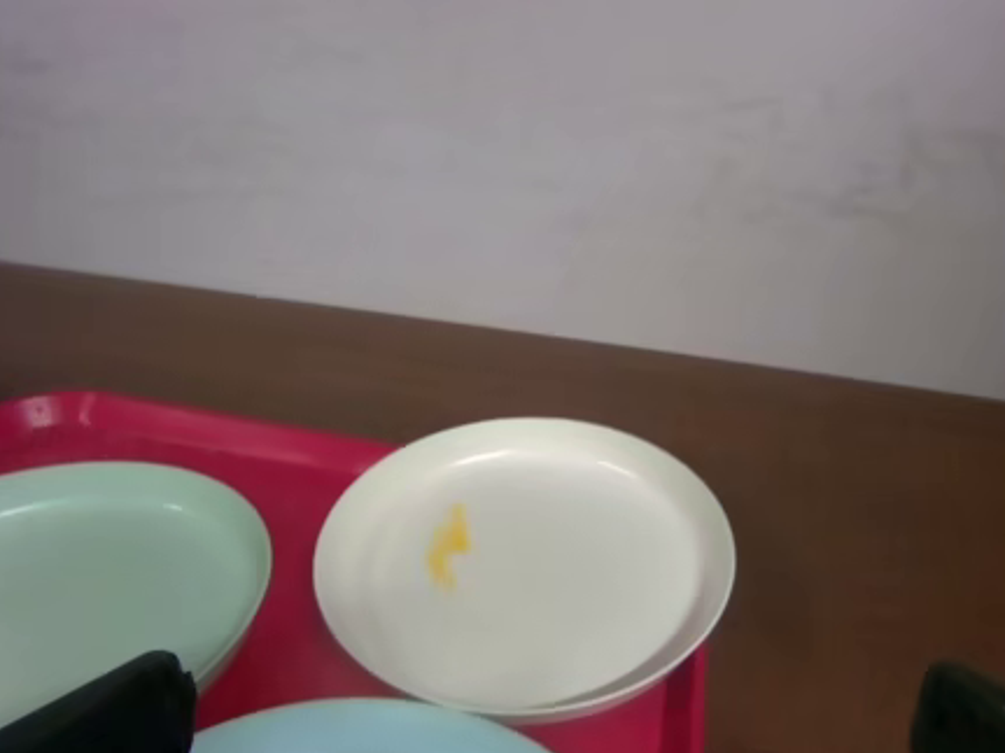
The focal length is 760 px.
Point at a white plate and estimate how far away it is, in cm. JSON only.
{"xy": [525, 560], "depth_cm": 35.8}
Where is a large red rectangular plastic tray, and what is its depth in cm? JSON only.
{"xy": [287, 467], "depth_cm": 43.0}
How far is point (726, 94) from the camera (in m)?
0.535
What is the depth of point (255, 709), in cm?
28.6
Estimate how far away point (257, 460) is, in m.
0.433
